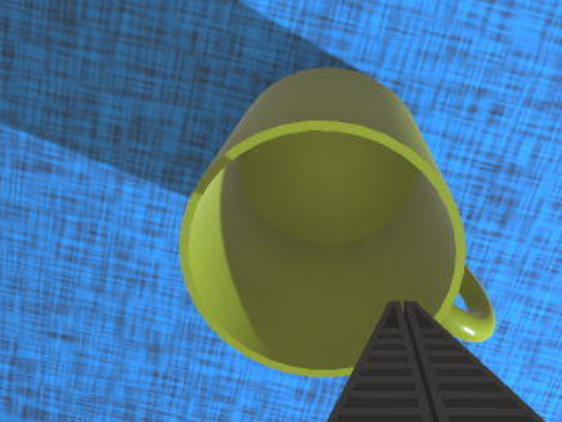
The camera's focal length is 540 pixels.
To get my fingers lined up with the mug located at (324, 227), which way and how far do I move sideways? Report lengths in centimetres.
Taken left-right from the claw, the mug located at (324, 227) is located 2.2 centimetres left.
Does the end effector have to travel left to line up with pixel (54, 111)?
Yep.
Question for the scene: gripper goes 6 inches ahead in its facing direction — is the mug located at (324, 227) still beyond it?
Nope.
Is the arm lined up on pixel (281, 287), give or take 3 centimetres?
Nope.
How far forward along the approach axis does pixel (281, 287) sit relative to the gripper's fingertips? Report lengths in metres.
Only counting the approach direction, pixel (281, 287) is forward of the fingertip plane by 0.068 metres.
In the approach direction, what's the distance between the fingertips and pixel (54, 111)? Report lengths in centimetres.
Pixel (54, 111) lies ahead of the gripper tips, along the gripper axis, by 12.0 centimetres.
